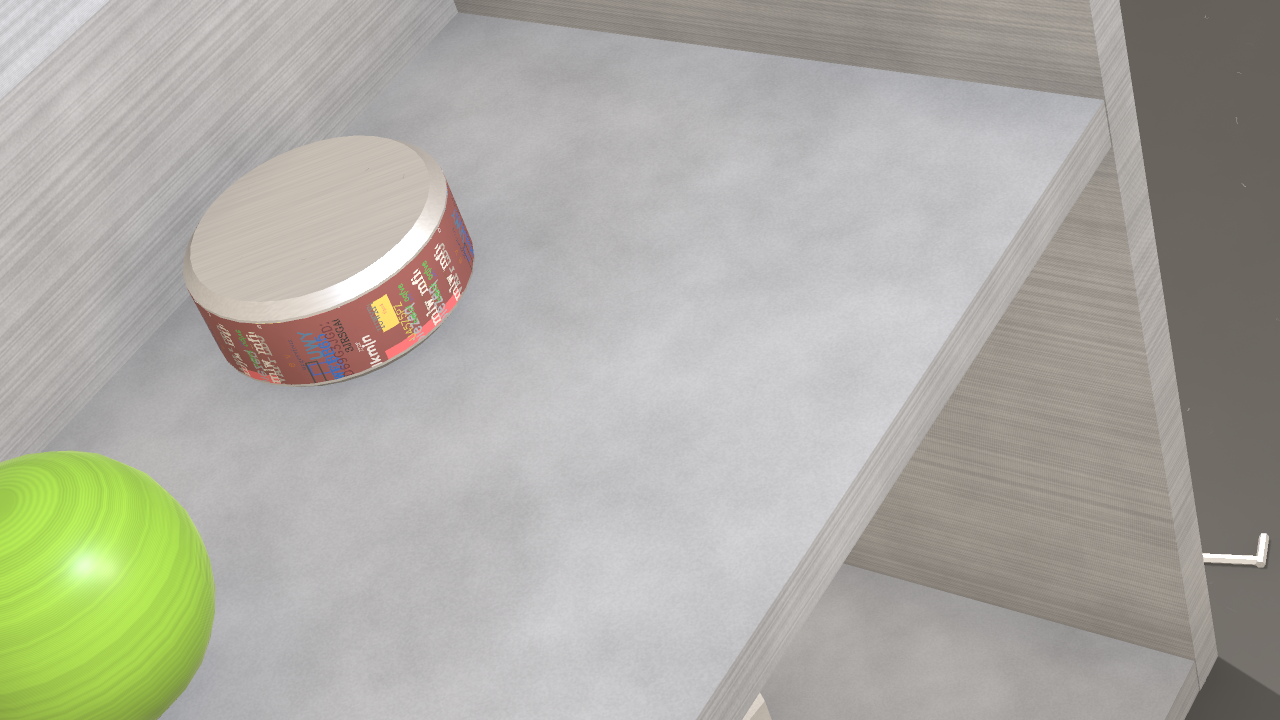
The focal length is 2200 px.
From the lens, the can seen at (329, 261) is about 64.8cm away.
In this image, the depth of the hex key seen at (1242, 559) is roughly 88.3cm.
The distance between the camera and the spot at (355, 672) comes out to 57.3cm.
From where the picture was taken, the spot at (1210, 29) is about 114.5cm away.
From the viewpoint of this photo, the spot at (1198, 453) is 93.5cm away.
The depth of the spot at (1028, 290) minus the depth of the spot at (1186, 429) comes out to -20.7cm.
